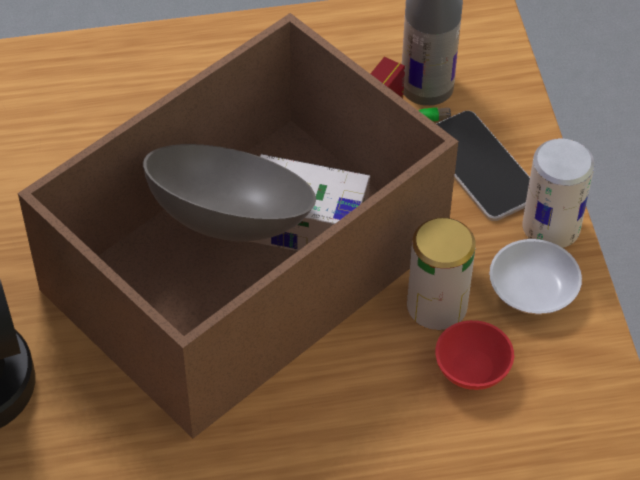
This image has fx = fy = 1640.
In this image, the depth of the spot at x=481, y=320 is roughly 1.79 m.
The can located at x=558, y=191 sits 1.76 m from the camera.
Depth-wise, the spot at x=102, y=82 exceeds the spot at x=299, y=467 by 0.32 m.
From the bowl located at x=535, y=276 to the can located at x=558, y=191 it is 0.11 m.
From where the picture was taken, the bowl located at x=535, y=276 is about 1.82 m away.
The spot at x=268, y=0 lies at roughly 3.13 m from the camera.
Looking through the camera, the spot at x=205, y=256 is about 1.84 m away.
